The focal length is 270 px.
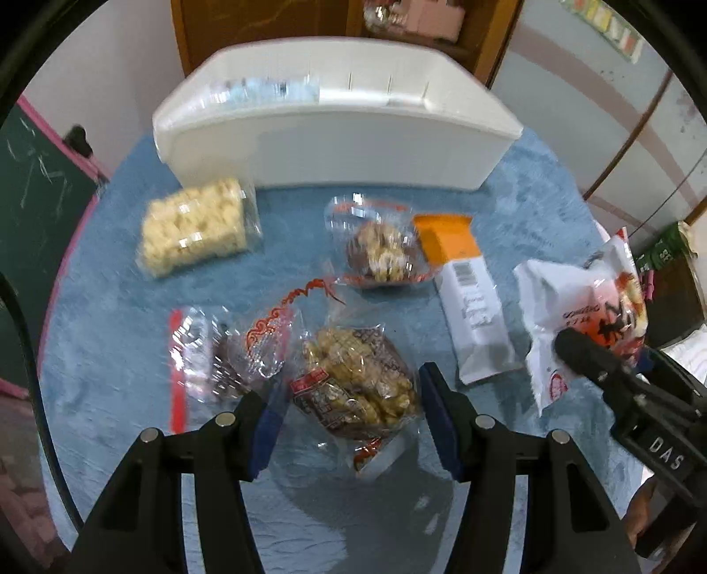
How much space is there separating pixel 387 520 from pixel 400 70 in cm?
45.7

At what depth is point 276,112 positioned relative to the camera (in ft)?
0.411

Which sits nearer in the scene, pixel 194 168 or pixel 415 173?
pixel 194 168

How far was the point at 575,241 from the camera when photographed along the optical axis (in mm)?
203

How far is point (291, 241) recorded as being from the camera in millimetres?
168

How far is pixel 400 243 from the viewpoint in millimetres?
145

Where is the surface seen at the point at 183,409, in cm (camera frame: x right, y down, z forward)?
(-9.1, 5.9, 11.8)

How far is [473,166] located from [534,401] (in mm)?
175

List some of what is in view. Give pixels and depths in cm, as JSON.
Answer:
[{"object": "nut snack packet", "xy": [354, 389], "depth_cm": 9.2}, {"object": "white bin", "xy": [336, 146], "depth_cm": 15.7}]

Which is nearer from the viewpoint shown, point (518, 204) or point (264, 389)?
point (264, 389)

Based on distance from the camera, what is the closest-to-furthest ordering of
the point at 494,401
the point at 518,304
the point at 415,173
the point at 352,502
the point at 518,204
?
the point at 352,502, the point at 494,401, the point at 518,304, the point at 415,173, the point at 518,204

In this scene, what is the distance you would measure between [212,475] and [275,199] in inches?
6.96

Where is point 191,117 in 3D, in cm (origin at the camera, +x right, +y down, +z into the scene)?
(-9.6, -11.0, 11.5)

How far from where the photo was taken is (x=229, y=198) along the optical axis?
150 mm

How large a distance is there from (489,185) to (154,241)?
0.274m

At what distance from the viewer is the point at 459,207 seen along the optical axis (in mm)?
196

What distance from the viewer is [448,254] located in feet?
0.491

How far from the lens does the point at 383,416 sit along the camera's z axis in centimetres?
9.3
